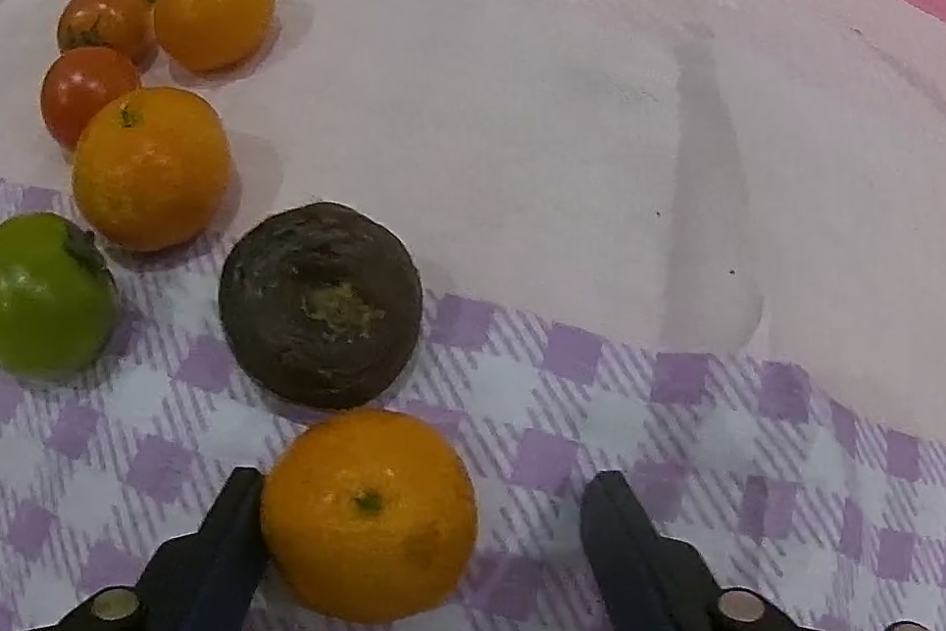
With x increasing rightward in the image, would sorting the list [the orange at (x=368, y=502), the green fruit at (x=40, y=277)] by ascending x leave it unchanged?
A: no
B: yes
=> A
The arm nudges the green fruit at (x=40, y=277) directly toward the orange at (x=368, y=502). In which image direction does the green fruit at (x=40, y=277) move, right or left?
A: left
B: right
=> B
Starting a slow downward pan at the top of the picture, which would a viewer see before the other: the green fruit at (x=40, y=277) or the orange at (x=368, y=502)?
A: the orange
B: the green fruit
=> B
